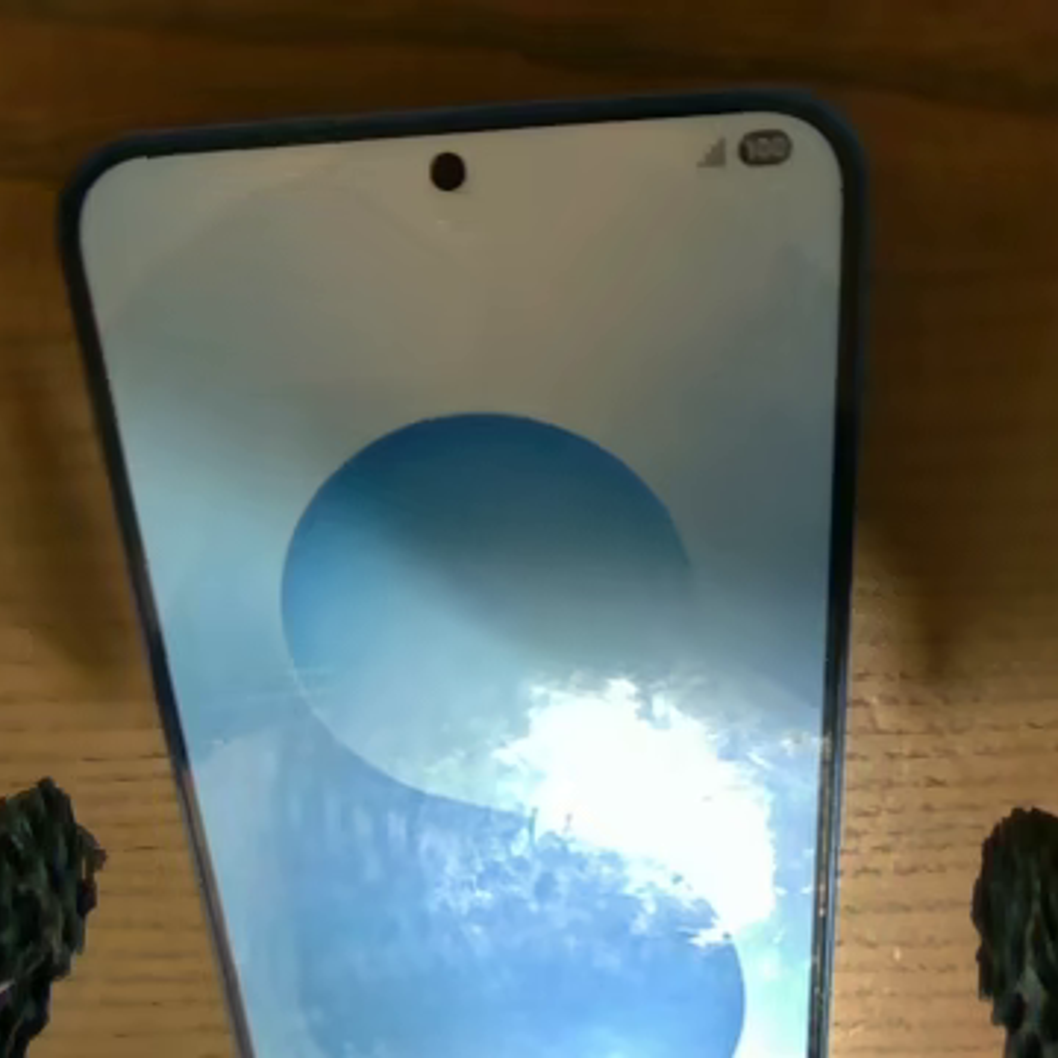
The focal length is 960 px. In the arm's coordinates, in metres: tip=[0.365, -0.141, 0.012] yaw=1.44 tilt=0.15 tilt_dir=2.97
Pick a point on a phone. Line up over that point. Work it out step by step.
Phone: at (524, 938)
Where the gripper would land: (522, 793)
Error right in the picture ≈ 0.000 m
Error up in the picture ≈ -0.021 m
Picture right, in the arm's axes = (cos(yaw), sin(yaw)) = (cos(1.44), sin(1.44)) = (0.130, 0.991)
Picture up, in the arm's axes = (-sin(yaw), cos(yaw)) = (-0.991, 0.130)
Move = error right · picture right + error up · picture up = 0.000 · (0.130, 0.991) + (-0.021) · (-0.991, 0.130) = (0.021, -0.003) m
Target = tip + move = (0.365, -0.141) + (0.021, -0.003) = (0.386, -0.144) m
Length of the move = √(0.021² + (-0.003)²) = 0.021 m
Already lined up (within 0.02 m)? 0.021 ≥ 0.02, so no
